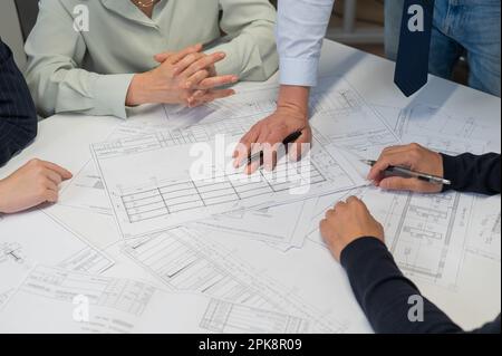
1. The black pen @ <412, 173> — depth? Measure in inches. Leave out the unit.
46.9
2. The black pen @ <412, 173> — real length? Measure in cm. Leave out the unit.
13.5
